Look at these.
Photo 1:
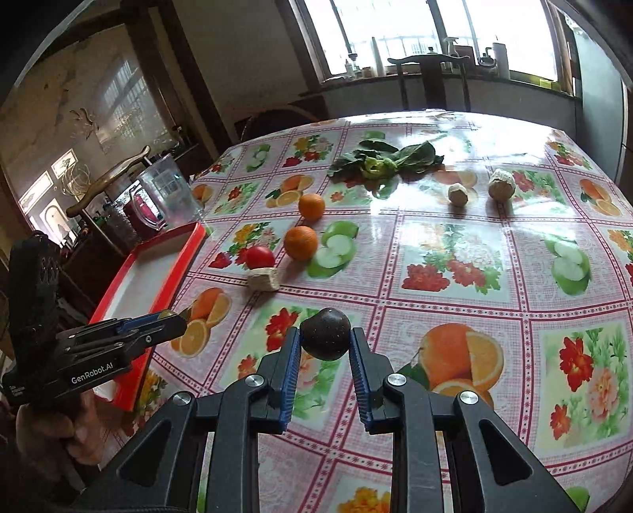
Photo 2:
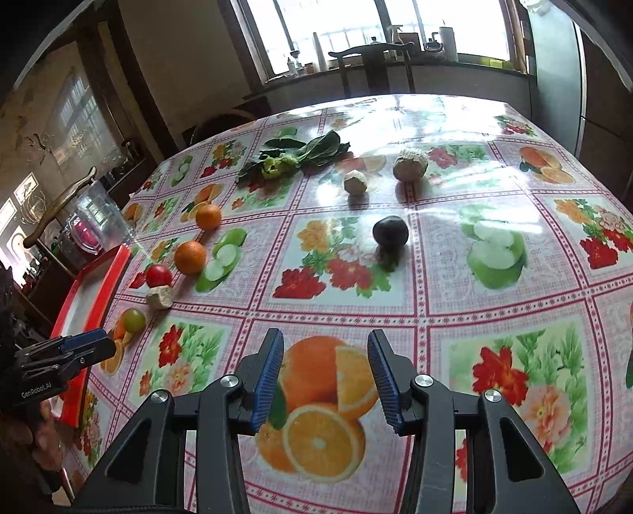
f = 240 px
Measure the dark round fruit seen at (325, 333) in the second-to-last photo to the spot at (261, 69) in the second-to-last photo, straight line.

1.88 m.

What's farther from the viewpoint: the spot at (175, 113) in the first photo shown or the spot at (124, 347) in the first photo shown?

The spot at (175, 113) in the first photo shown.

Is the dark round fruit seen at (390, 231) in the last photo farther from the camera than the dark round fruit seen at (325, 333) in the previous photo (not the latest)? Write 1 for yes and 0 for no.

1

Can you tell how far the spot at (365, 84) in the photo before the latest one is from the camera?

1.15 m.

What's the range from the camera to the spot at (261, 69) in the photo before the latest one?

1.23 m.

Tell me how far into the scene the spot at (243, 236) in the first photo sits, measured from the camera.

0.33 m.

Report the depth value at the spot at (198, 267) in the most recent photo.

0.22 m.

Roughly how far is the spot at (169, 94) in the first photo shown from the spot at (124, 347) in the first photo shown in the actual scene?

1.84 m.

